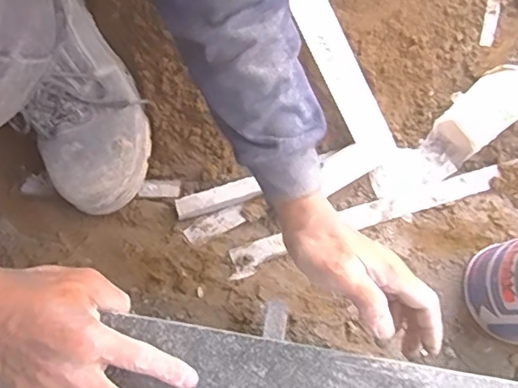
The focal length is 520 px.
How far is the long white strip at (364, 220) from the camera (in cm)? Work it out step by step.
Edge pixels: (232, 266), (499, 169)
True span ≈ 30.9 cm
Span in pixels = √((499 − 232)² + (266 − 169)²) = 284 px
Distance from the camera = focal length × true span ÷ span in pixels = 520 × 30.9 ÷ 284 = 56.6 cm
